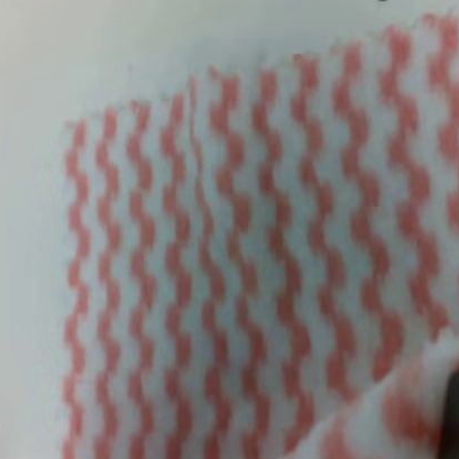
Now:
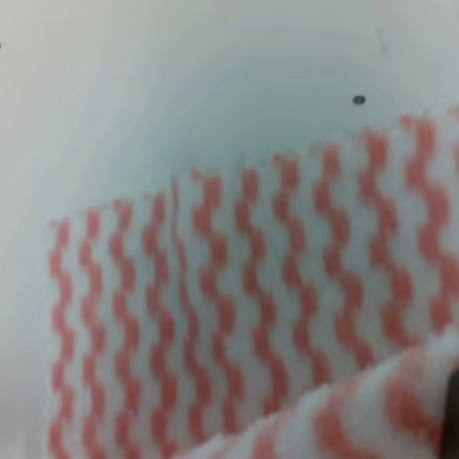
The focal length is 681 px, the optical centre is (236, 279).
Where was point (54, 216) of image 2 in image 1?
[69, 116]
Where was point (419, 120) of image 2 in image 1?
[443, 19]
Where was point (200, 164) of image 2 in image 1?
[218, 64]
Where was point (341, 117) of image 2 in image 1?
[364, 15]
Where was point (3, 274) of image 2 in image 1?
[18, 174]
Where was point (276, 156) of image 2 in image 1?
[296, 56]
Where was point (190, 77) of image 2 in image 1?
out of view
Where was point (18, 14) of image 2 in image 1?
out of view
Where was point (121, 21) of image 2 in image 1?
out of view
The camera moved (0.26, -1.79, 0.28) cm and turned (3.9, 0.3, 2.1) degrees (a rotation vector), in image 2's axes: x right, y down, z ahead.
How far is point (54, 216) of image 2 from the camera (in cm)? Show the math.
In image 1: (69, 116)
Lens distortion: small
With the camera's turn undone = (69, 116) rotated by (-3.9, -0.3, -2.1) degrees = (63, 170)
Parallax in y = 170 - 216 = -46 px
Pixels from centre = 170 - 279 = -109 px
Depth = (focal length * move down - pixels from centre * move ahead) / parallax = (681 * (-1.79) - (-109) * 0.28) / (-46) = (-1218.99 - (-30.52)) / (-46) = -1188.47 / (-46) = 25.8 cm
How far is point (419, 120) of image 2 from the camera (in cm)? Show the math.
In image 1: (443, 19)
Lens distortion: small
With the camera's turn undone = (443, 19) rotated by (-3.9, -0.3, -2.1) degrees = (426, 64)
Parallax in y = 64 - 120 = -56 px
Pixels from centre = 64 - 279 = -215 px
Depth = (focal length * move down - pixels from centre * move ahead) / parallax = (681 * (-1.79) - (-215) * 0.28) / (-56) = (-1218.99 - (-60.2)) / (-56) = -1158.79 / (-56) = 20.7 cm
